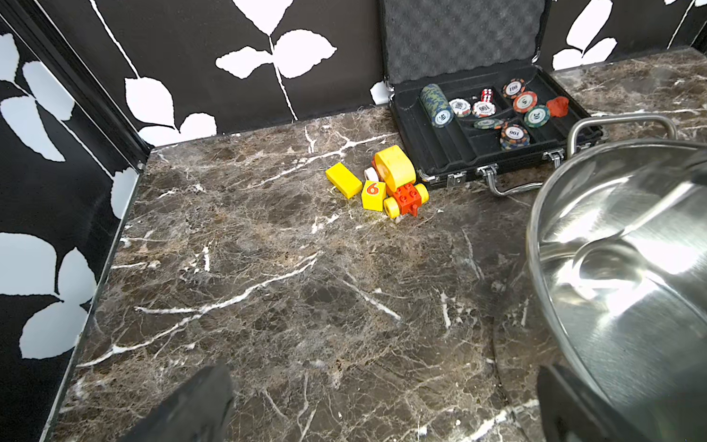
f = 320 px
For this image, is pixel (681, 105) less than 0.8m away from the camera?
Yep.

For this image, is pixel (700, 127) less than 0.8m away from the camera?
Yep.

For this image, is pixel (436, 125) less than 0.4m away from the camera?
Nope.

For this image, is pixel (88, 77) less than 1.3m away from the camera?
Yep.

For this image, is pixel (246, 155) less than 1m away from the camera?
Yep.

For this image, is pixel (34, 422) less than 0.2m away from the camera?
Nope.

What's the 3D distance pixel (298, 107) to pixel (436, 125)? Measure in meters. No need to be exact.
0.27m.

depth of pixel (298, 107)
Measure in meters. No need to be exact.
0.62m.

